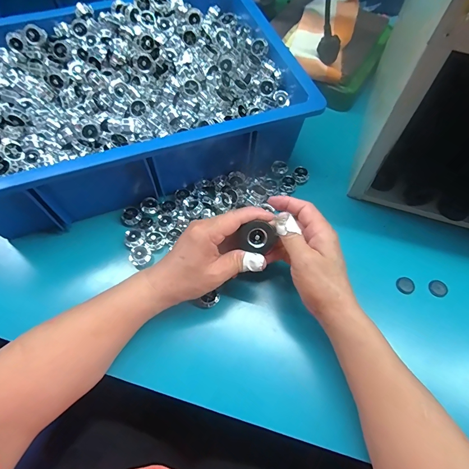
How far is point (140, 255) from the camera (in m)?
0.379
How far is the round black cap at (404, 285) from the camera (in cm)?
38.0
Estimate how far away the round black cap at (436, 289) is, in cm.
37.7
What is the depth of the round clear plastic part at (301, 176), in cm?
45.0
